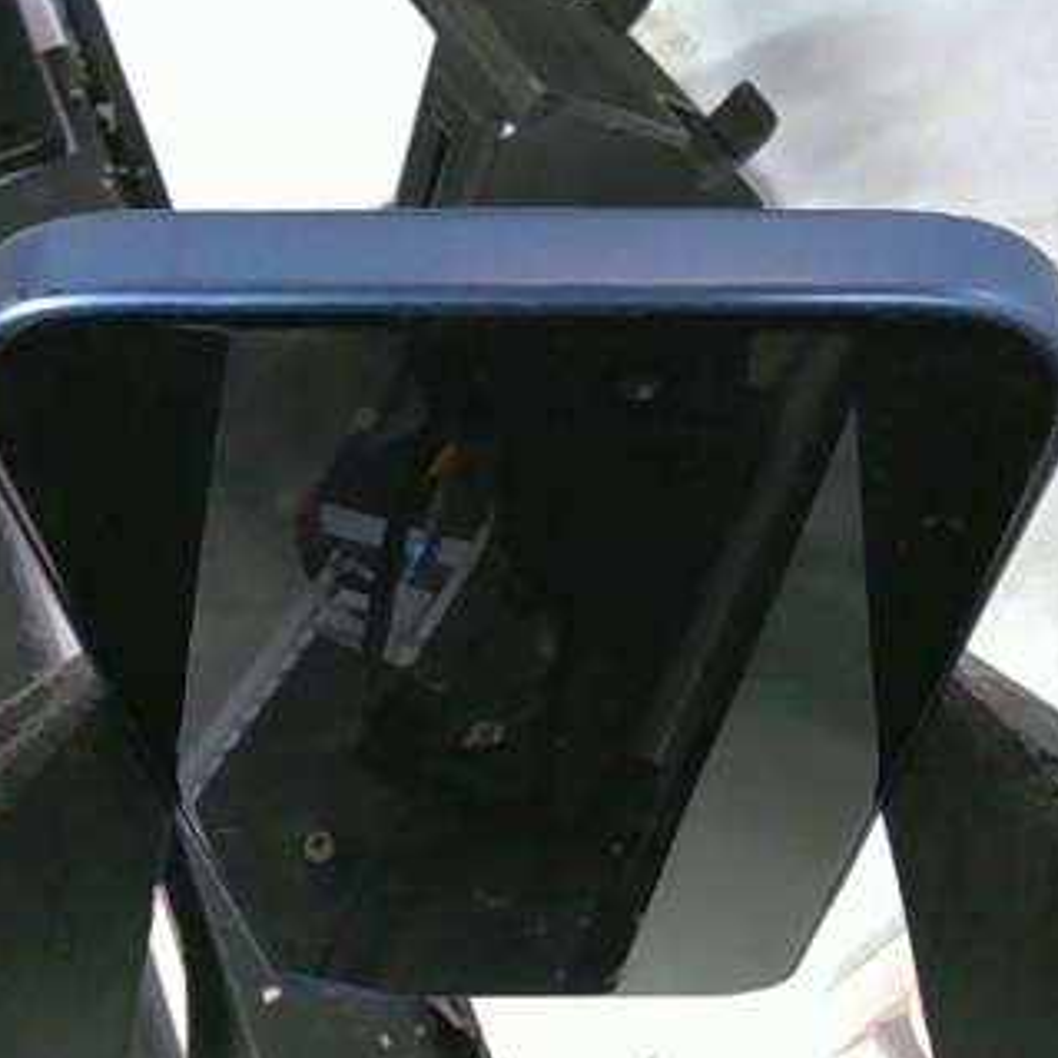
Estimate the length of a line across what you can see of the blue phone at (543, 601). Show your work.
Physical span ≈ 6.8 cm
Endpoints: (61, 601), (983, 601)
Span in the image = 983 - 61 = 922 px
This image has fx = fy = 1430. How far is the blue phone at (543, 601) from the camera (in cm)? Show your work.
Depth = focal length * physical span / span in the image = 1430 * 6.8 / 922 = 10.5 cm
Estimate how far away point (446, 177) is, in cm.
36.3
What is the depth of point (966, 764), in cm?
11.6
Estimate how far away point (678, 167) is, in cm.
37.0
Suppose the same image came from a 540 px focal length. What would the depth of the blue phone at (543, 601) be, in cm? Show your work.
Depth = focal length * physical span / span in the image = 540 * 6.8 / 922 = 4.0 cm
